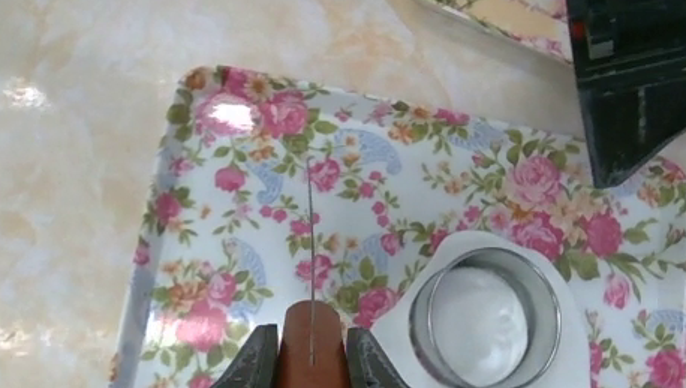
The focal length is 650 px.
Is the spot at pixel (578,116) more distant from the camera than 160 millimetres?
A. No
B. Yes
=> B
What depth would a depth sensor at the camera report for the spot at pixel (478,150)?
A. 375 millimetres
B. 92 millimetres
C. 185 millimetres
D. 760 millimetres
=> A
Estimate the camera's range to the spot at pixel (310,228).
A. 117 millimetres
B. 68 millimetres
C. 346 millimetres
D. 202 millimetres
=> C
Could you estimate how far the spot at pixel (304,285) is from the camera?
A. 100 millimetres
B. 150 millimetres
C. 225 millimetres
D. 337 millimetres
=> D
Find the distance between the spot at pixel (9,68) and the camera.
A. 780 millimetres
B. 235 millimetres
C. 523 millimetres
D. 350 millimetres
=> D
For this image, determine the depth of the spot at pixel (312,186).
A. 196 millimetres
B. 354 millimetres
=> B
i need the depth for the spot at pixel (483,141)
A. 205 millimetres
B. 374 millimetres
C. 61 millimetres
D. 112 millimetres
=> B
